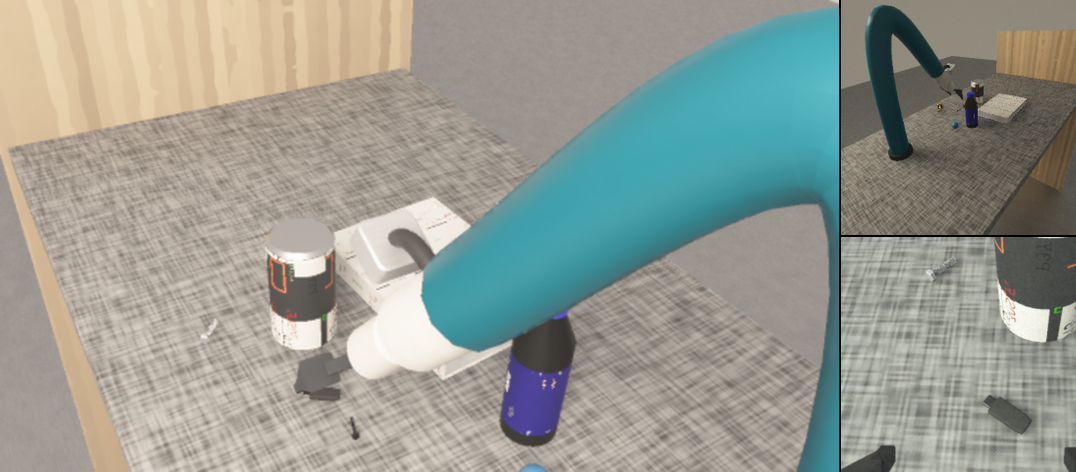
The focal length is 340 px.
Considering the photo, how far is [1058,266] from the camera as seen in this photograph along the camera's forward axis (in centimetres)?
18.7

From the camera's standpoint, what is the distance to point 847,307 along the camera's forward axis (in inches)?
11.97

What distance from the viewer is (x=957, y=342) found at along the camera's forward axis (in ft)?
0.878

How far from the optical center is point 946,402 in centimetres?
24.2

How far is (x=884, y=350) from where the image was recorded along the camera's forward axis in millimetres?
274

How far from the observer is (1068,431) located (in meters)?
0.216

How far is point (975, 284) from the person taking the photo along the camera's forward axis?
0.970 feet

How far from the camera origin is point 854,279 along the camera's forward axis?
32.0 cm

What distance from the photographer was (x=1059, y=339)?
0.816ft
